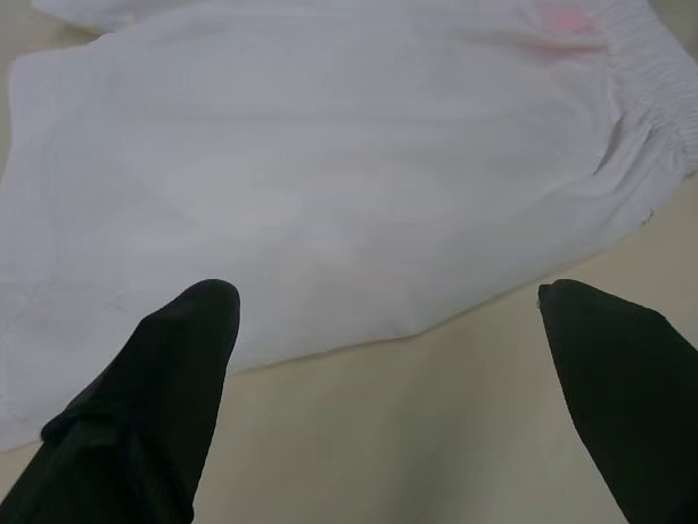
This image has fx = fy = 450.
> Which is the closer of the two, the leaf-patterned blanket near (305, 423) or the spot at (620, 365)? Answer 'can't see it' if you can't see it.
can't see it
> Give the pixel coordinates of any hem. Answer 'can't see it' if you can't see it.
(329, 330)
